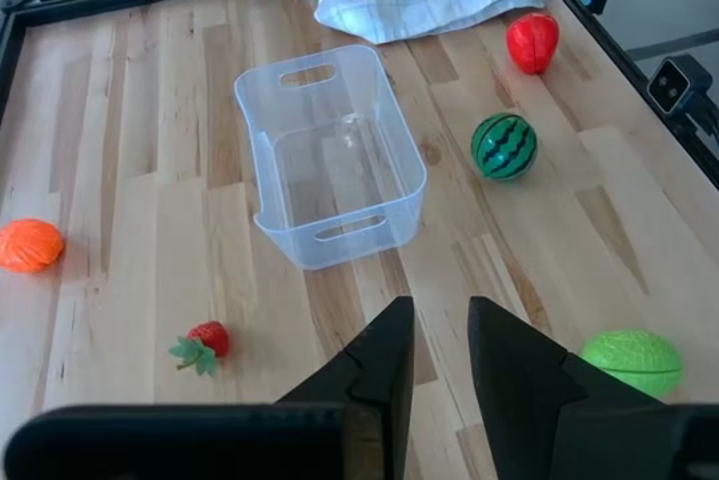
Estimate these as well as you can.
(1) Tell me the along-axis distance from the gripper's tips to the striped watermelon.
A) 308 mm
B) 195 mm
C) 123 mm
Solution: A
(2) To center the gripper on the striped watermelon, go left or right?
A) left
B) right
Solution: B
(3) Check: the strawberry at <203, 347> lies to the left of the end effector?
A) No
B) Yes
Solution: B
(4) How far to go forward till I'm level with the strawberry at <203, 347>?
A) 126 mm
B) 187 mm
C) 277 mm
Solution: B
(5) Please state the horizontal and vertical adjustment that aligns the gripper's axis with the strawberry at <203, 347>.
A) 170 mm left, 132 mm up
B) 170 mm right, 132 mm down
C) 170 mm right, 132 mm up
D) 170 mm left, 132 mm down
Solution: D
